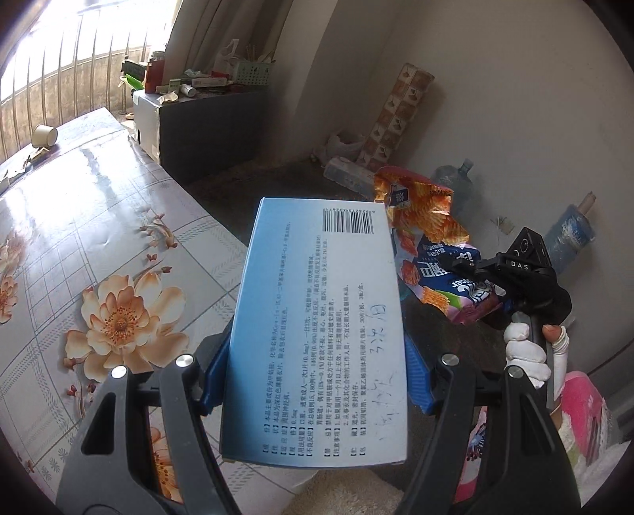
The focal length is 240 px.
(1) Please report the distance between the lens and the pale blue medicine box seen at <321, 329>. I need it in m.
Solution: approximately 0.092 metres
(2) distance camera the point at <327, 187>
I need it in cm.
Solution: approximately 130.7 centimetres
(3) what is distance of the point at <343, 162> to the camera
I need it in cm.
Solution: approximately 135.5 centimetres
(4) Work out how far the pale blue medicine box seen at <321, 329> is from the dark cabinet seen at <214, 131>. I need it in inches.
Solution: approximately 42.5 inches
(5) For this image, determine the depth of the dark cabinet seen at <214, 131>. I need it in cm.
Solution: approximately 89.8 centimetres
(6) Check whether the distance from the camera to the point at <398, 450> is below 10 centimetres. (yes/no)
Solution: yes
